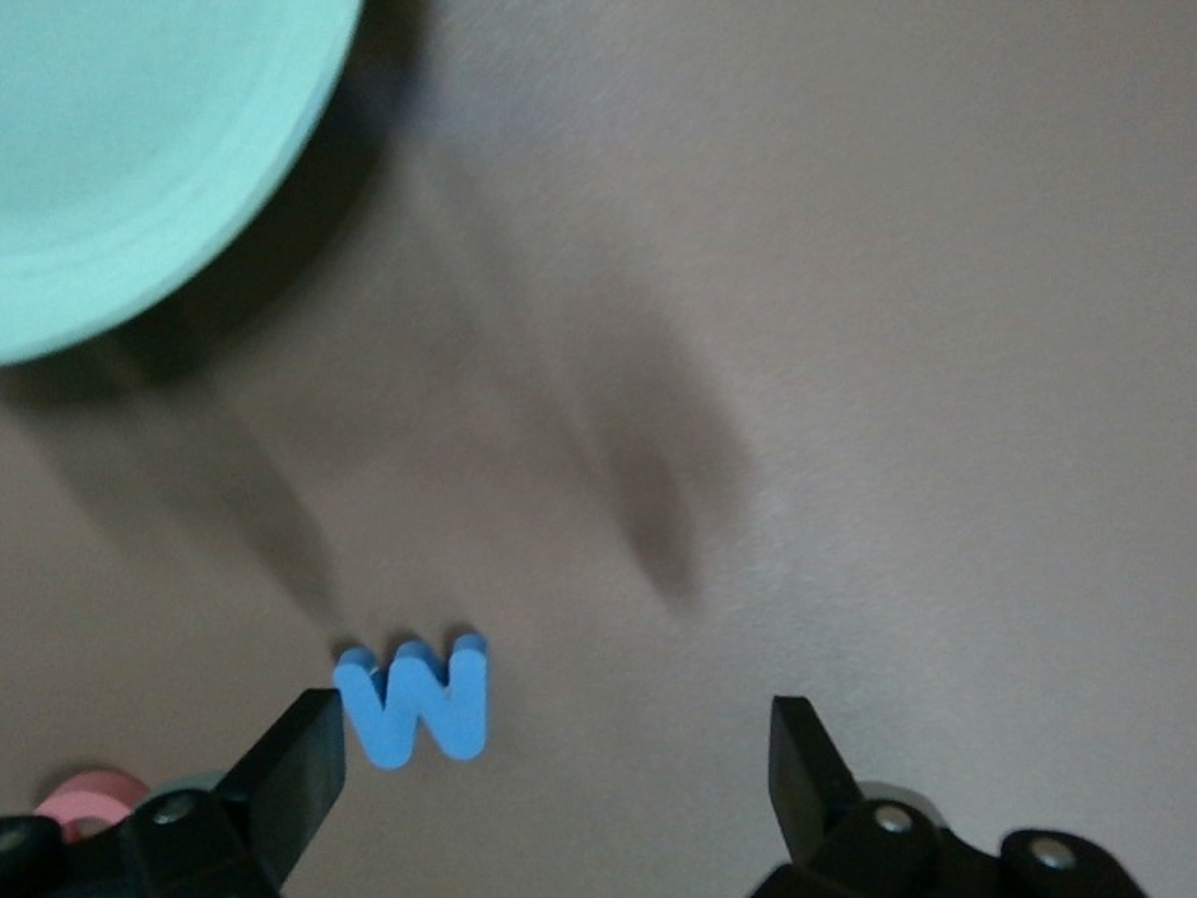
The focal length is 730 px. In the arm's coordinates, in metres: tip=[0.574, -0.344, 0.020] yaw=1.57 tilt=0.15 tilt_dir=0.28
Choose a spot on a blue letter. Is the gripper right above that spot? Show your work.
Blue letter: at (384, 709)
Where the gripper would land: (560, 670)
Offset right in the picture ~ -0.046 m
Offset up in the picture ~ -0.007 m
Picture right, in the arm's axes = (cos(yaw), sin(yaw)) = (cos(1.57), sin(1.57)) = (0.001, 1.000)
Picture up, in the arm's axes = (-sin(yaw), cos(yaw)) = (-1.000, 0.001)
Move = offset right * picture right + offset up * picture up = -0.046 * (0.001, 1.000) + (-0.007) * (-1.000, 0.001) = (0.007, -0.046) m
Goal = tip + move = (0.574, -0.344) + (0.007, -0.046) = (0.581, -0.390) m
Length of the move = sqrt(0.007**2 + (-0.046)**2) = 0.047 m
Lined up (within 0.02 m)? 0.047 >= 0.02, so no
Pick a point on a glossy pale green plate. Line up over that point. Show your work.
Glossy pale green plate: at (156, 116)
Where the gripper would land: (560, 670)
Offset right in the picture ~ -0.079 m
Offset up in the picture ~ 0.134 m
Picture right, in the arm's axes = (cos(yaw), sin(yaw)) = (cos(1.57), sin(1.57)) = (0.001, 1.000)
Picture up, in the arm's axes = (-sin(yaw), cos(yaw)) = (-1.000, 0.001)
Move = offset right * picture right + offset up * picture up = -0.079 * (0.001, 1.000) + 0.134 * (-1.000, 0.001) = (-0.134, -0.079) m
Goal = tip + move = (0.574, -0.344) + (-0.134, -0.079) = (0.440, -0.423) m
Length of the move = sqrt((-0.134)**2 + (-0.079)**2) = 0.156 m
Already lined up (within 0.02 m)? 0.156 >= 0.02, so no
